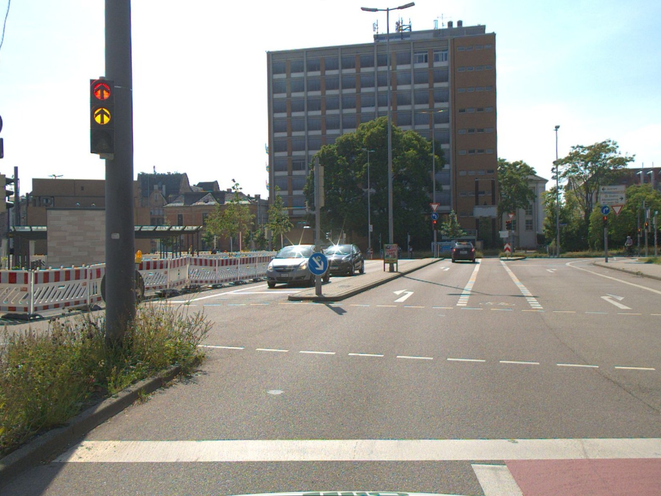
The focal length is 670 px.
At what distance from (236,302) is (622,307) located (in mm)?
9807

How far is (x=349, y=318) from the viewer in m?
13.9

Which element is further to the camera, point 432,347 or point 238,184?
point 238,184

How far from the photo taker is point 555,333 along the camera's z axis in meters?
11.6

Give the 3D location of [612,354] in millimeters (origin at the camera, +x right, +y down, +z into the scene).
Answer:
(3959, 1418, 9423)

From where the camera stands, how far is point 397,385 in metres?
7.36

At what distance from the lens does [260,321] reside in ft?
43.5

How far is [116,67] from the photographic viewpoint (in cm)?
778

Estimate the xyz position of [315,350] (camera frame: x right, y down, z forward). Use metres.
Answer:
(-0.22, 1.42, 9.68)

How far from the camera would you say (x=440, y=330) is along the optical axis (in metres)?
11.9

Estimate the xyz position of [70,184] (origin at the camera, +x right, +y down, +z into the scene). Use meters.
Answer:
(-23.60, -5.45, 60.09)

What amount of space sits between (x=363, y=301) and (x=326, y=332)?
5945 mm

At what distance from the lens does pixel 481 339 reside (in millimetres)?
10860

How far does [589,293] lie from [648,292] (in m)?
2.02

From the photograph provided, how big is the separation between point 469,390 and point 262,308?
9271 millimetres

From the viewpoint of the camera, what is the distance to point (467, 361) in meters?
8.78

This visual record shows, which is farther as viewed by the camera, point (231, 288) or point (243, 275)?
point (243, 275)

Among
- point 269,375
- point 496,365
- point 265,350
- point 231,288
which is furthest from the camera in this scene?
point 231,288

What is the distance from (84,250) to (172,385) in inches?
768

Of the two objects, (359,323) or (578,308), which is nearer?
(359,323)

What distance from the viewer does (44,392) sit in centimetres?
510

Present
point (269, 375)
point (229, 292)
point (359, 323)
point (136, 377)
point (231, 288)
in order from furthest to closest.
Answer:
point (231, 288) → point (229, 292) → point (359, 323) → point (269, 375) → point (136, 377)

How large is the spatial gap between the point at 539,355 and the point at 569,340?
1.78 meters
